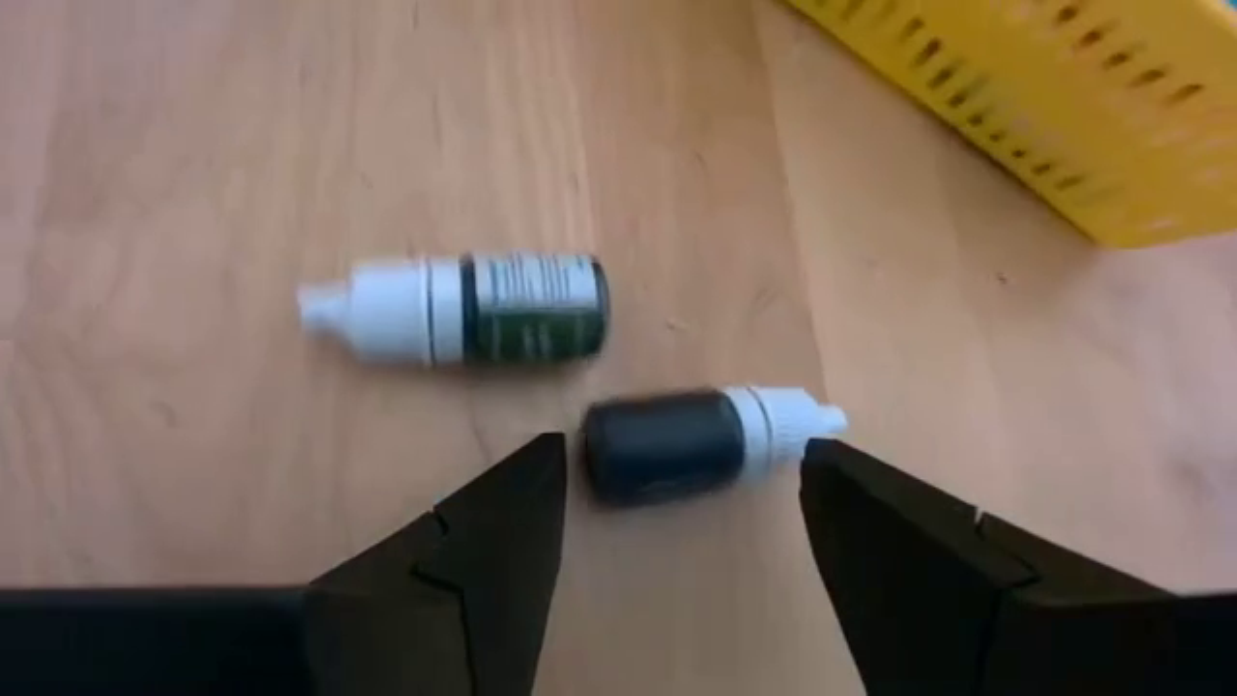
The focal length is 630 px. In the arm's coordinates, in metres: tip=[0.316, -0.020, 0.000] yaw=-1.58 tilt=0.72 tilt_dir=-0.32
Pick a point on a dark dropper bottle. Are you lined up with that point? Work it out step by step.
Dark dropper bottle: pixel (706, 443)
Spot straight below the gripper: (681, 457)
Offset right in the picture ~ 0.000 m
Offset up in the picture ~ 0.001 m
Picture right, in the arm's axes = (cos(yaw), sin(yaw)) = (cos(-1.58), sin(-1.58)) = (-0.009, -1.000)
Picture up, in the arm's axes = (-sin(yaw), cos(yaw)) = (1.000, -0.009)
Move = offset right * picture right + offset up * picture up = 0.000 * (-0.009, -1.000) + 0.001 * (1.000, -0.009) = (0.001, 0.000) m
Goal = tip + move = (0.316, -0.020) + (0.001, 0.000) = (0.317, -0.020) m
Length of the move = sqrt(0.001**2 + 0.000**2) = 0.001 m
Lined up (within 0.02 m)? 0.001 < 0.02, so yes
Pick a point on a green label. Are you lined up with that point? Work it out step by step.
Green label: pixel (538, 337)
Spot straight below the gripper: (681, 457)
Offset right in the picture ~ -0.027 m
Offset up in the picture ~ 0.016 m
Picture right, in the arm's axes = (cos(yaw), sin(yaw)) = (cos(-1.58), sin(-1.58)) = (-0.009, -1.000)
Picture up, in the arm's axes = (-sin(yaw), cos(yaw)) = (1.000, -0.009)
Move = offset right * picture right + offset up * picture up = -0.027 * (-0.009, -1.000) + 0.016 * (1.000, -0.009) = (0.016, 0.027) m
Goal = tip + move = (0.316, -0.020) + (0.016, 0.027) = (0.332, 0.007) m
Length of the move = sqrt(0.016**2 + 0.027**2) = 0.031 m
Lined up (within 0.02 m)? 0.031 >= 0.02, so no
